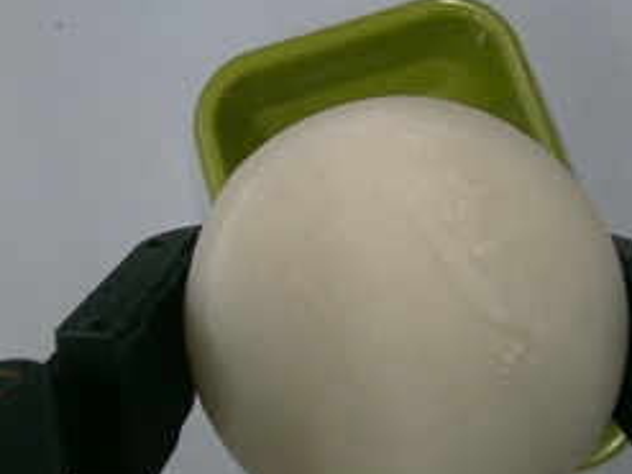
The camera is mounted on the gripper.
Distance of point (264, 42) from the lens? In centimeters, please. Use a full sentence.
Along the camera's viewing axis, point (264, 42) is 18.9 cm out.
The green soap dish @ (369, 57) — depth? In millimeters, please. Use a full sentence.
The distance from the camera to the green soap dish @ (369, 57) is 156 mm.
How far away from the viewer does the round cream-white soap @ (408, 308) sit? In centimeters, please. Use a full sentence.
The distance between the lens and the round cream-white soap @ (408, 308) is 7.2 cm.
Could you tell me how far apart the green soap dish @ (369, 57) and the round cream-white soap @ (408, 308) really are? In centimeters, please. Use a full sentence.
Going straight from the green soap dish @ (369, 57) to the round cream-white soap @ (408, 308) covers 10.4 cm.
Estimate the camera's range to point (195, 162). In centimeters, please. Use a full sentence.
Looking through the camera, point (195, 162) is about 18.6 cm away.
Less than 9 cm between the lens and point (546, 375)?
Yes
